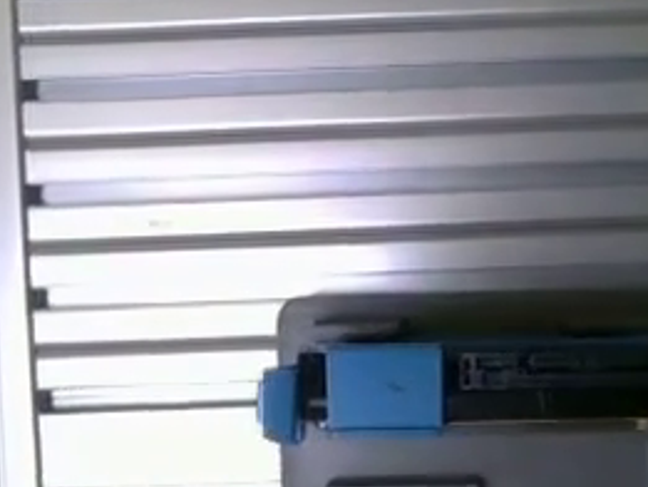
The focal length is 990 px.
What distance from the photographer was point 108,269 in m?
0.386

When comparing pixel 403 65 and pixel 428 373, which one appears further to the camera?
pixel 403 65

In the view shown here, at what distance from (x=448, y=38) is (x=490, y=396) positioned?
19.3 cm

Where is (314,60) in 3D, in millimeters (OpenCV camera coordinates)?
(-3, -68, 381)

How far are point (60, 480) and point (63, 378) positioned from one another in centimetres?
4.0

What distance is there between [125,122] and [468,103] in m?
0.130

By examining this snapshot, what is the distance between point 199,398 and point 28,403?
0.066m

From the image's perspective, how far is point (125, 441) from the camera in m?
0.383

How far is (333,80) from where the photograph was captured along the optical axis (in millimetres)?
380

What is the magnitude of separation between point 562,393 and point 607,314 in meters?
0.158

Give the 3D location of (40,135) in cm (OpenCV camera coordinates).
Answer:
(-10.7, -4.0, 39.2)

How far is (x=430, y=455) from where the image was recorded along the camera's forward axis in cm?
36.1

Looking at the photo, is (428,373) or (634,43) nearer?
(428,373)

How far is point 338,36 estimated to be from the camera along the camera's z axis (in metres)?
0.380

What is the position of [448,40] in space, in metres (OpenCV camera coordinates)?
(0.048, -0.076, 0.376)

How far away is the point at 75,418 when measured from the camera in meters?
0.385

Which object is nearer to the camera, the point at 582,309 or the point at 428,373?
the point at 428,373

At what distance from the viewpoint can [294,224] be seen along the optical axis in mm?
380

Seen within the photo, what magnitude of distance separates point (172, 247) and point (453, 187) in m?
0.109

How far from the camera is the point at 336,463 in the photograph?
365 mm

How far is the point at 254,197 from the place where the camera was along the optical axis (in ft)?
1.252
